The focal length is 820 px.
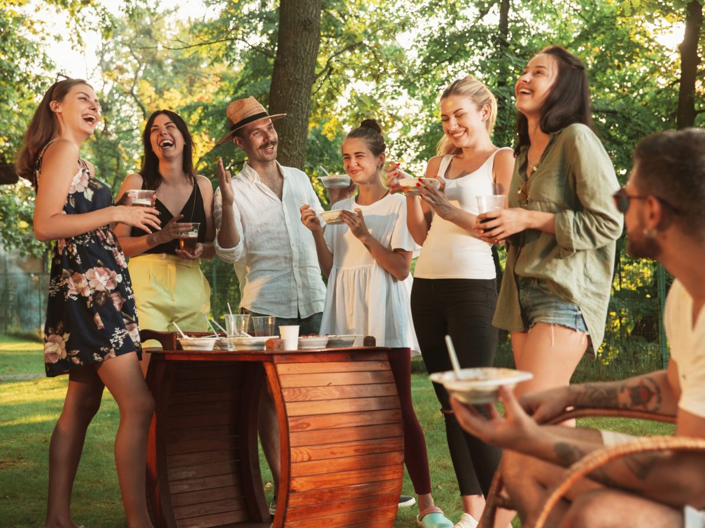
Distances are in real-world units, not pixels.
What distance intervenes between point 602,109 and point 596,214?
12059 millimetres

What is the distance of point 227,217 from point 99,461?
9.08 ft

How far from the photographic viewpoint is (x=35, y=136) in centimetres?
392

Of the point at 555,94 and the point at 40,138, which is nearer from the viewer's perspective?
the point at 555,94

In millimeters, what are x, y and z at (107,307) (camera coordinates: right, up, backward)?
(-1118, -200, -3742)

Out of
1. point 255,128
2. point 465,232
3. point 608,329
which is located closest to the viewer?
point 465,232

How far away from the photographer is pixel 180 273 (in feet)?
14.6

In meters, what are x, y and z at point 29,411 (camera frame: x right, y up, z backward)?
(-3.52, -1.61, -8.93)

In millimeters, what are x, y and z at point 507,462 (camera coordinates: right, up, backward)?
(434, -554, -2295)

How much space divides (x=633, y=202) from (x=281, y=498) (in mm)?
1925

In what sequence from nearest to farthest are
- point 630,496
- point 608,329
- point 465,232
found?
point 630,496
point 465,232
point 608,329

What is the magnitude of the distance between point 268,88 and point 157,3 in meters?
4.36

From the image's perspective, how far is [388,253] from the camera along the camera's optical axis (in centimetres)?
421

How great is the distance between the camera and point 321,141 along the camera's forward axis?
57.0 feet

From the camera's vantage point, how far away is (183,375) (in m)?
4.29

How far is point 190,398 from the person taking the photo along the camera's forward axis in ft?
14.2

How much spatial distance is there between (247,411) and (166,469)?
564 millimetres

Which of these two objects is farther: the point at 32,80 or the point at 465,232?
the point at 32,80

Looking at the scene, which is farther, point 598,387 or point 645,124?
point 645,124

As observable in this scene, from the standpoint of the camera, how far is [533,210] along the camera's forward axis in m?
2.92

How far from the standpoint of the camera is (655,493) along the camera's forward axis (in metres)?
1.85

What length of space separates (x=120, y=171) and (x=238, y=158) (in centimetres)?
1752

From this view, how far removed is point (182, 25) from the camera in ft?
108
